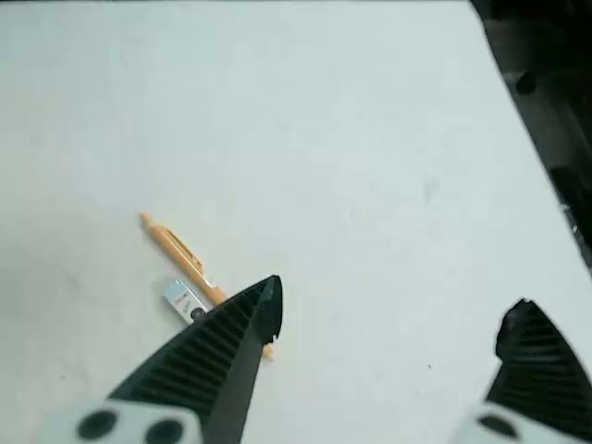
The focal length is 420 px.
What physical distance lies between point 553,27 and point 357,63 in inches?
66.84

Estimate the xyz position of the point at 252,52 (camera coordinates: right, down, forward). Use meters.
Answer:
(-0.051, -0.161, 0.396)

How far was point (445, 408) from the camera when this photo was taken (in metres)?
0.35

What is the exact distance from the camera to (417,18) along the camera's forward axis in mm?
476

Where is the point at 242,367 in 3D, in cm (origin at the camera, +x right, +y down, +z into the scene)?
(-1.6, 3.6, 10.3)

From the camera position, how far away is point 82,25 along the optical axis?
0.36 meters

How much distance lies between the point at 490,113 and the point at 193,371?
46.5cm

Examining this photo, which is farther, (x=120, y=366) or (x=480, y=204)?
(x=480, y=204)

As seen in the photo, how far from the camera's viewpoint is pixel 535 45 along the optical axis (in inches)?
64.95

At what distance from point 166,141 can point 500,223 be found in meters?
0.33

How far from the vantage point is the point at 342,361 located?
34.2 centimetres

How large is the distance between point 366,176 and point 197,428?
34.2cm

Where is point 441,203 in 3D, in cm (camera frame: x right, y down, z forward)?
(13.4, -1.8, 41.3)

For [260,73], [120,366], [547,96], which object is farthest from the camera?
[547,96]

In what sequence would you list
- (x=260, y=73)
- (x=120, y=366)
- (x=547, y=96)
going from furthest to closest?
(x=547, y=96) > (x=260, y=73) > (x=120, y=366)

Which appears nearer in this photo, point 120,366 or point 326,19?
point 120,366

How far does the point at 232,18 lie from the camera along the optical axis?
0.40 m

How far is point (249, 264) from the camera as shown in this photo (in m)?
0.34

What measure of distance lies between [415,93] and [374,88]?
0.157ft

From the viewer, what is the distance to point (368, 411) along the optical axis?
336mm

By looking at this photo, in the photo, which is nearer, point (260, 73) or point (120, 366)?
point (120, 366)

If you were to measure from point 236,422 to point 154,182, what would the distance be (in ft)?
0.89

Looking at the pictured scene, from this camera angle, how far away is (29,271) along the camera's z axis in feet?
0.96
